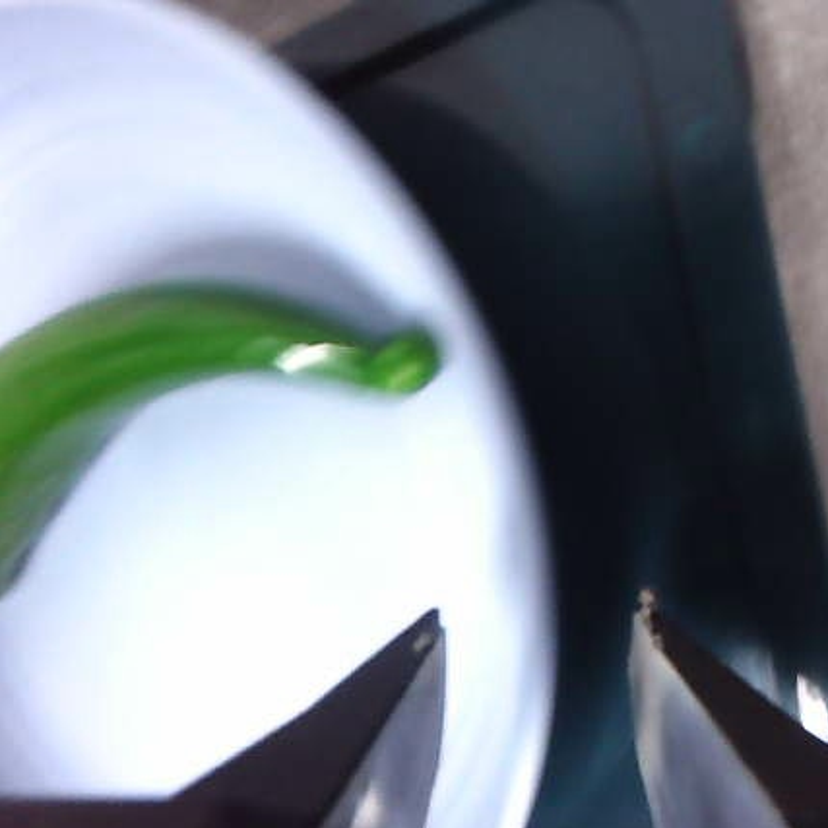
- If the robot grabbed at the view's centre and missed the pepper near (18, 431), which way should the next attempt move, left or right?
- Left.
- Nudging the pepper near (18, 431) sideways with fingers on its right side in the camera's view: away from the gripper or toward the gripper?
- Away from the gripper.
- Sliding the camera sideways to get the plate near (264, 528) out of the shot quickest, which way should it move, right or left?
- Right.
